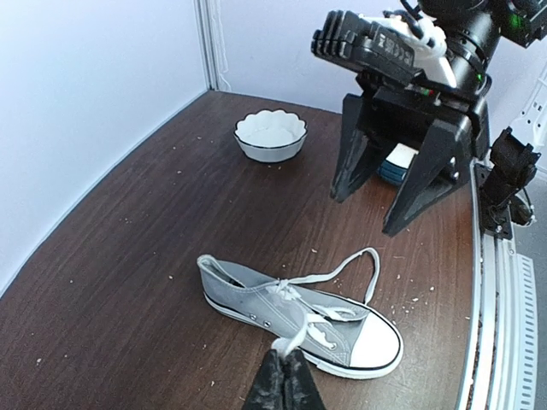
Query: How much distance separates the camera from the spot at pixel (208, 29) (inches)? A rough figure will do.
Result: 27 in
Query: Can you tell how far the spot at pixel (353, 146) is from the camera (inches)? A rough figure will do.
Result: 8 in
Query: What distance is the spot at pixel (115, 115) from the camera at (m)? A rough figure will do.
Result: 0.53 m
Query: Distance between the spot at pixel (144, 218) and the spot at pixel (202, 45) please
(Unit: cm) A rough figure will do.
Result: 55 cm
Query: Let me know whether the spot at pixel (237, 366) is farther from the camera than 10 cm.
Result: yep
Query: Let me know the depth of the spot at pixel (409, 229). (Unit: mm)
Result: 428 mm
